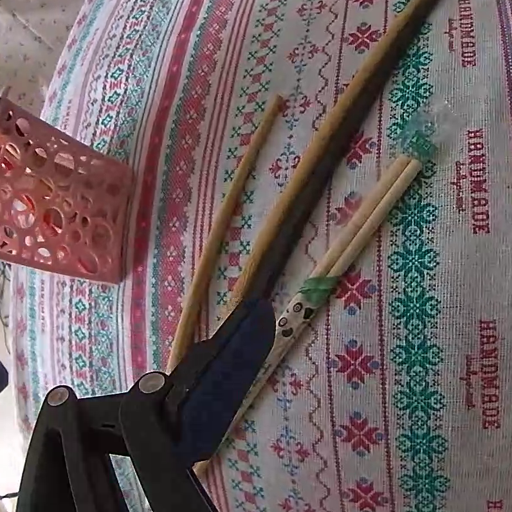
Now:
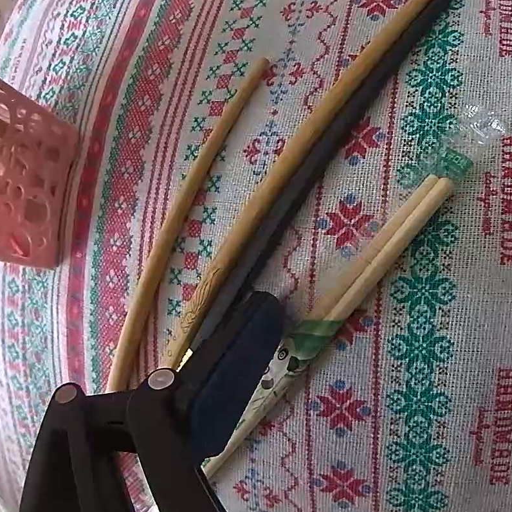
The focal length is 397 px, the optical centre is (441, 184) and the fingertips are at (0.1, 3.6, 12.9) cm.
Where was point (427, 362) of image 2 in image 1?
[420, 319]
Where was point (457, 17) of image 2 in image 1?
[426, 40]
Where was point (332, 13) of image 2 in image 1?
[327, 52]
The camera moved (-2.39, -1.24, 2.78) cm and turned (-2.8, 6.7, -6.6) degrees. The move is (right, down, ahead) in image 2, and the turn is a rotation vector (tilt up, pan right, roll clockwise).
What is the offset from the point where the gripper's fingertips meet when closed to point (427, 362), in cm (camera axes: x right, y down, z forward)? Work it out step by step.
Same point in image 1: (420, 319)
Lens distortion: too large to triangulate
Depth ≈ 10.6 cm
Right of the camera ≈ -0.4 cm
Down from the camera ≈ 5.1 cm
From the fingertips = (right, down, depth) - fingertips = (-0.4, 5.1, 10.6) - (0.1, 3.6, 12.9) = (-0.5, 1.5, -2.3) cm
Would closing now pinch that exact spot? maybe
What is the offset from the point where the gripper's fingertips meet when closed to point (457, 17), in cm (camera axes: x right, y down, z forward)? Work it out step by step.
Same point in image 1: (426, 40)
Lens distortion: noticeable, but triangulation still works here
Without the rotation = (426, 40) rotated by (2.8, -6.7, 6.6) degrees = (397, 13)
Shift in x = 397 - 457 = -60 px
Pixels from centre = 397 - 441 = -44 px
Depth = (focal length × move right - pixels from centre × move ahead) / shift = (397 × (-2.39) - (-44) × 2.78) / (-60) = (-948.83 - (-122.32)) / (-60) = -826.51 / (-60) = 13.8 cm
Right of the camera ≈ 0.6 cm
Down from the camera ≈ -6.2 cm
From the fingertips = (right, down, depth) - fingertips = (0.6, -6.2, 13.8) - (0.1, 3.6, 12.9) = (0.5, -9.8, 0.9) cm
Would closing now pinch that exact spot? no
